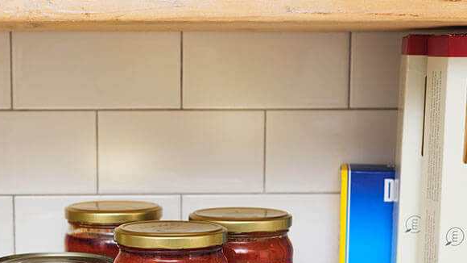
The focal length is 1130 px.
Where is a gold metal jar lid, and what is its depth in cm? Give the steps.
Pixel: (170, 235)
Edge pixels: (115, 235), (225, 235)
Span in the image = 225 - 115 = 110 px
Actual span ≈ 8.4 cm
Distance = focal length · actual span / span in the image = 1130 · 8.4 / 110 = 86.3 cm
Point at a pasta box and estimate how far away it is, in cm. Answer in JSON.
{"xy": [407, 214], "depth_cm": 96.4}
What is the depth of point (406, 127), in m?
0.949
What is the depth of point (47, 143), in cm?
107.5
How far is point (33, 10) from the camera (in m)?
0.831
